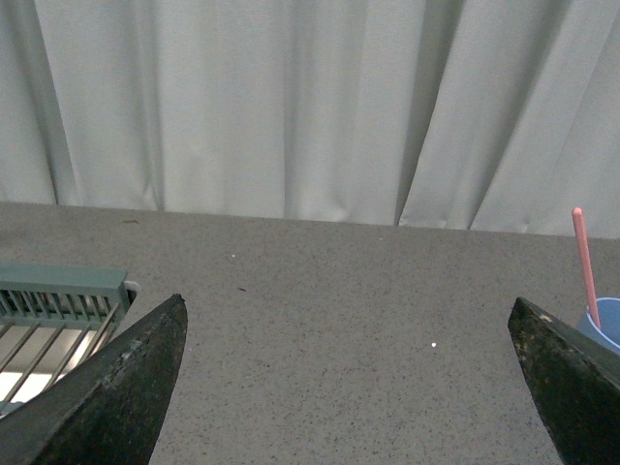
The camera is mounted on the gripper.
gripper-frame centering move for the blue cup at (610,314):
29.0 centimeters to the right; 18.6 centimeters down
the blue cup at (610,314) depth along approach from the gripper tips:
21.3 centimeters
